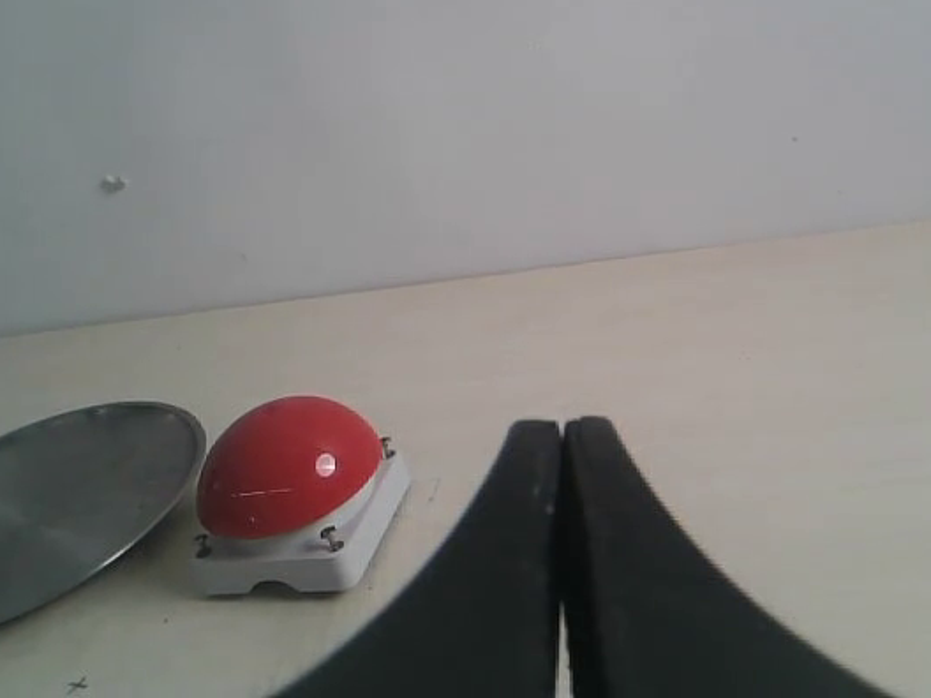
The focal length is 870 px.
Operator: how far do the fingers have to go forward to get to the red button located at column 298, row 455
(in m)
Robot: about 0.253 m
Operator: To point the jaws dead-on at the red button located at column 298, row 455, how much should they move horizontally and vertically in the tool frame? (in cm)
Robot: 11.9 cm to the left / 16.6 cm down
